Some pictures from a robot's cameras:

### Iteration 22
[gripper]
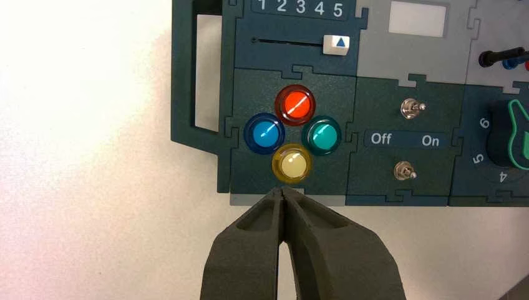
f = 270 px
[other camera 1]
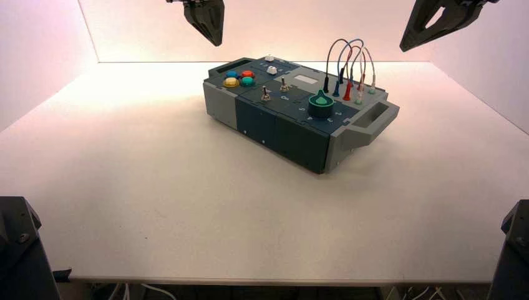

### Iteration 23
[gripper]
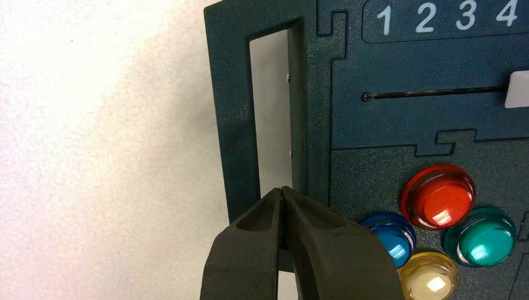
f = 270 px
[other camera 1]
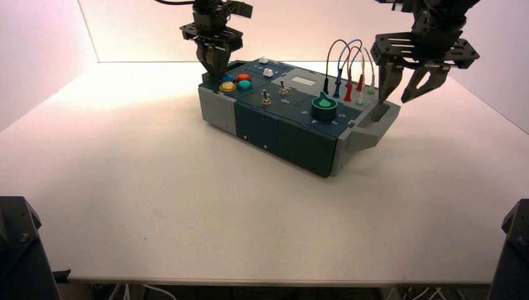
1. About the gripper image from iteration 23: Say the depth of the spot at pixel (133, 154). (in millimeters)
195mm.

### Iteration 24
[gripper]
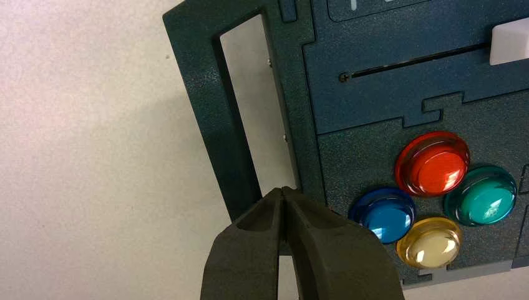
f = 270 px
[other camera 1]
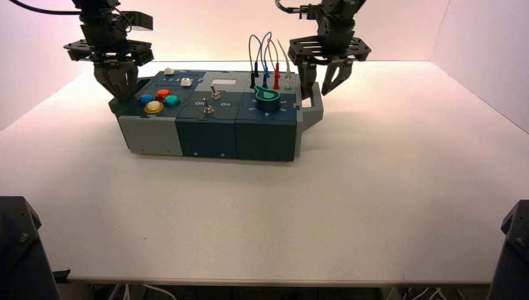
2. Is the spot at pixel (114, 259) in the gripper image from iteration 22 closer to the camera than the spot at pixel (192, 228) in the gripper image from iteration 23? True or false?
False.
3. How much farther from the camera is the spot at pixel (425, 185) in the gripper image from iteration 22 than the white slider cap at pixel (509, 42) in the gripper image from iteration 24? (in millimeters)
131mm.
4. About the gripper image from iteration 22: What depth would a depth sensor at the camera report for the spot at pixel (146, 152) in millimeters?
285mm.
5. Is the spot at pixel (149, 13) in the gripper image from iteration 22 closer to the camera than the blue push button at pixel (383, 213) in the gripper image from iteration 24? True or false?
False.
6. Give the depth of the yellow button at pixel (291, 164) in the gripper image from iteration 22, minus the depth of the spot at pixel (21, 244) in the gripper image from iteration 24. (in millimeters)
-34mm.
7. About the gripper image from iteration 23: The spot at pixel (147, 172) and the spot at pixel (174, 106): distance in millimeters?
55mm.
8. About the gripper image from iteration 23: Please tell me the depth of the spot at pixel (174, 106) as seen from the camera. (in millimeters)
183mm.
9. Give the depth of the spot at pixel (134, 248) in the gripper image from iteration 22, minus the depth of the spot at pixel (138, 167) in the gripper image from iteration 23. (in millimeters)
99mm.
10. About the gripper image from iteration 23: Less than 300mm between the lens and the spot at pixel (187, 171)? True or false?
True.
